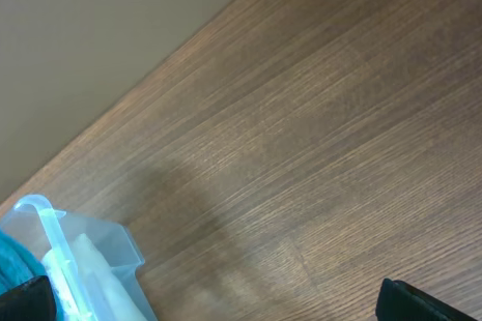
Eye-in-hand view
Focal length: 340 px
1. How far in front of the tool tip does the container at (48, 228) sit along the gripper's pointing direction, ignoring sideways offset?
Looking down the gripper's axis, the fingertips are behind the container at (48, 228) by 0.183 metres.
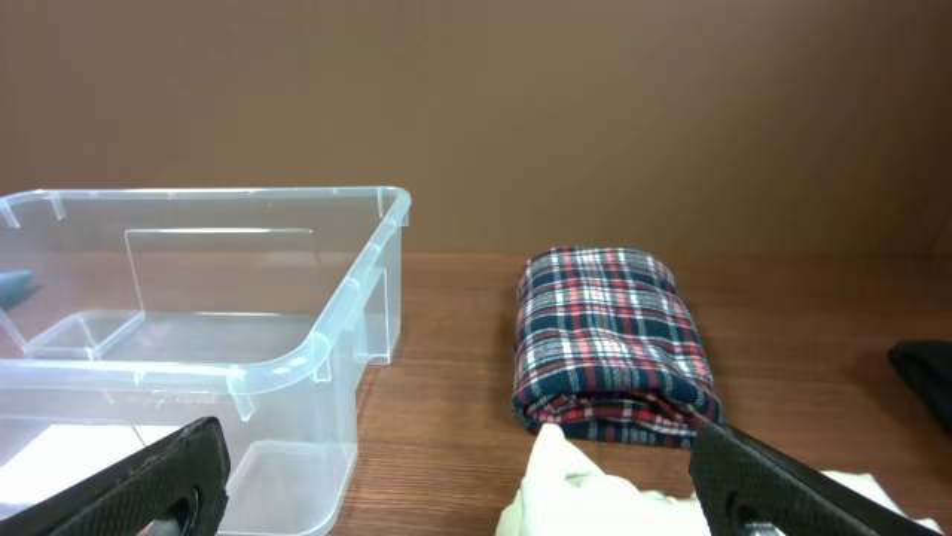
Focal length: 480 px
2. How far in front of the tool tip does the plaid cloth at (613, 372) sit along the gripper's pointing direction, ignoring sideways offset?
Looking down the gripper's axis, the fingertips are behind the plaid cloth at (613, 372) by 0.193 metres.
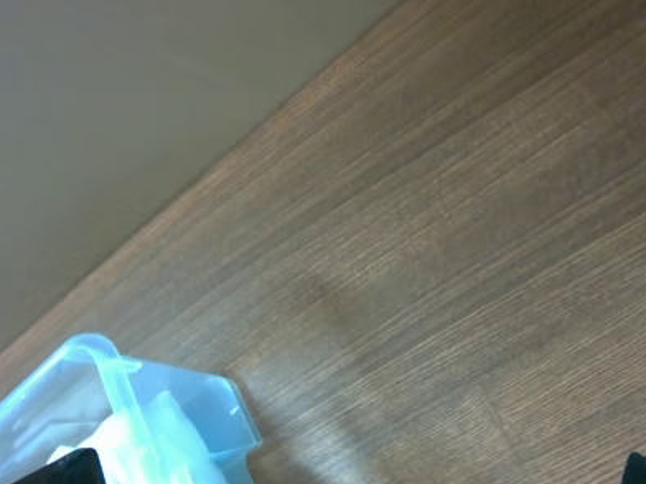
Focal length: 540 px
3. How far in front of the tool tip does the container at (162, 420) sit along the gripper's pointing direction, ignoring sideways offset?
Looking down the gripper's axis, the fingertips are behind the container at (162, 420) by 0.175 metres.
